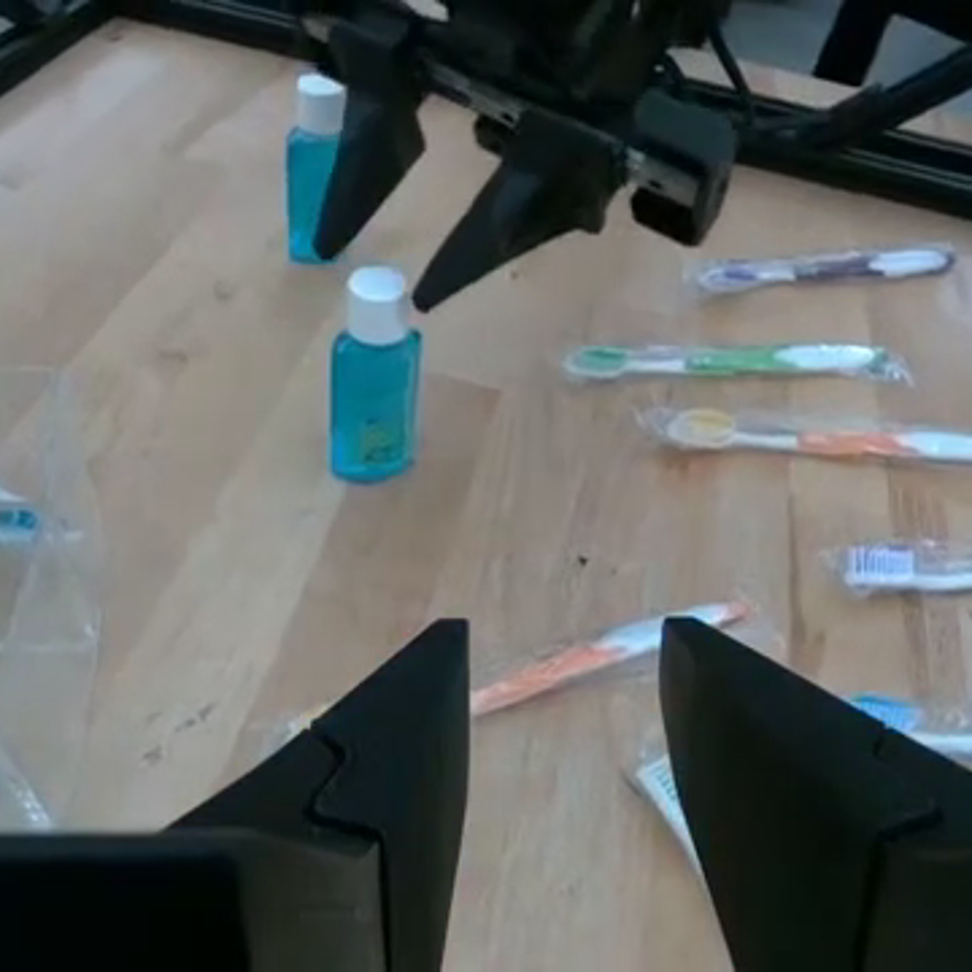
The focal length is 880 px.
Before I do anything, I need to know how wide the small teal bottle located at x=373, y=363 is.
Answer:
Close to 3.3 cm.
